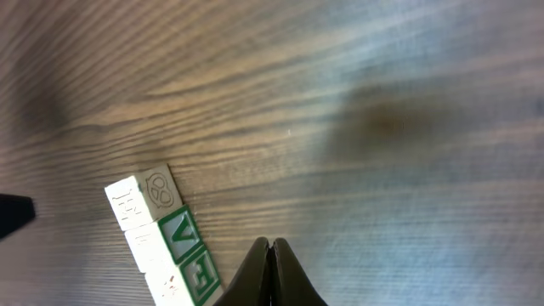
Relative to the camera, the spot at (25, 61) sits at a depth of 225 mm.
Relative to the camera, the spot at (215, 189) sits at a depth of 178 mm.
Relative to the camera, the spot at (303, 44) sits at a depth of 141 mm.
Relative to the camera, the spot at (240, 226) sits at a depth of 177 mm.
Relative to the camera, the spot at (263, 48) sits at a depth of 149 mm.
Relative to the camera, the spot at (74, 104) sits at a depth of 212 mm.
